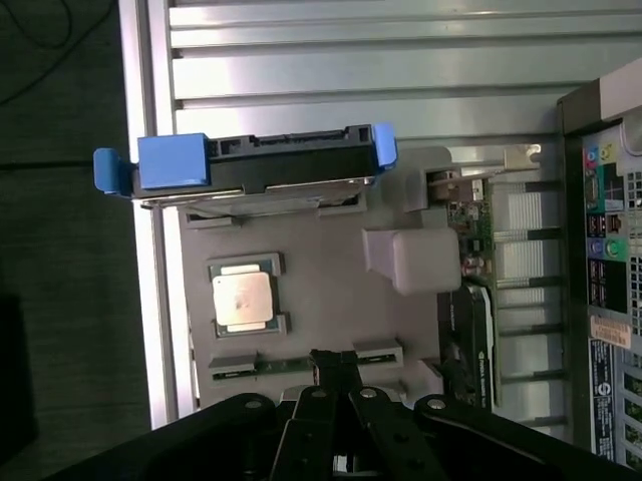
1. Where along the depth axis is the grey parts tray at [321, 306], counting from the camera (inches)? Roughly is fine.
12
2. Where along the depth axis is the processor at [244, 298], counting from the camera (inches)? Roughly is fine.
12
3. Where along the depth axis is the surface at [88, 363], counting from the camera (inches)? Roughly is fine.
45
4. Where along the depth axis is the upright hard drive at [271, 165], counting from the camera (inches)? Roughly is fine.
6
5. Where along the depth axis is the surface at [91, 448], counting from the camera (inches)? Roughly is fine.
45
